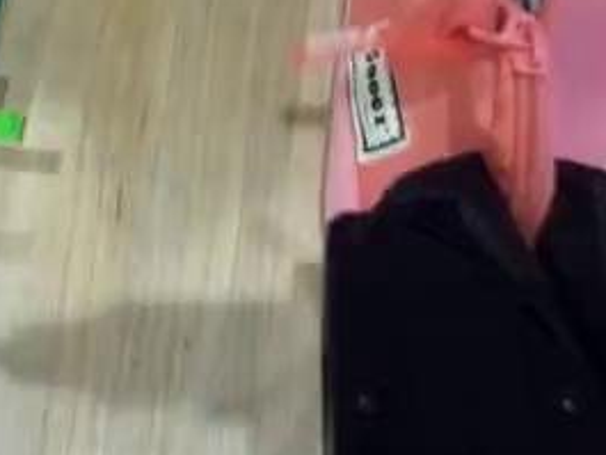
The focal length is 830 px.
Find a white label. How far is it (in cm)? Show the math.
Location: (385, 140)
Edge pixels: (372, 50), (384, 157)
Span in the image = √((384 - 372)² + (157 - 50)²) = 108 px
Actual span ≈ 2.8 cm
Distance from the camera = focal length × actual span / span in the image = 830 × 2.8 / 108 = 21.5 cm
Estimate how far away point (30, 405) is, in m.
0.259
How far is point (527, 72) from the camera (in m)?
0.183
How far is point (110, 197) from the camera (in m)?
0.278
